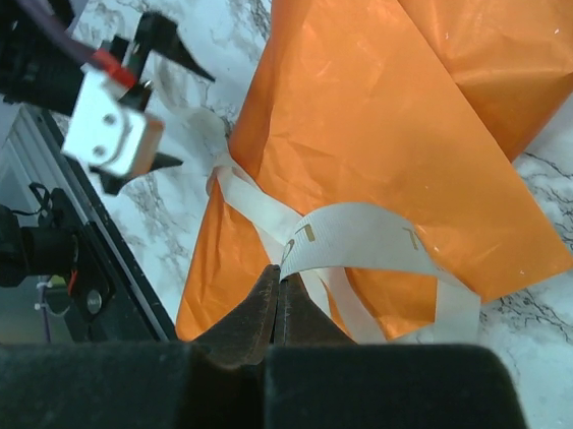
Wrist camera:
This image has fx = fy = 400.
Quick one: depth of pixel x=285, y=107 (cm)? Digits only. 26.8
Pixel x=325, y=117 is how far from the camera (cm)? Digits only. 25.8
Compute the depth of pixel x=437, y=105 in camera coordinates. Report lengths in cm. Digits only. 22.4
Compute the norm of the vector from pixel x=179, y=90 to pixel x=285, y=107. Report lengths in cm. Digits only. 23.2
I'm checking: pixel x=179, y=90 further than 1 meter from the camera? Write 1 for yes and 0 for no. 0
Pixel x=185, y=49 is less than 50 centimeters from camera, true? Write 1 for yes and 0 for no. 1
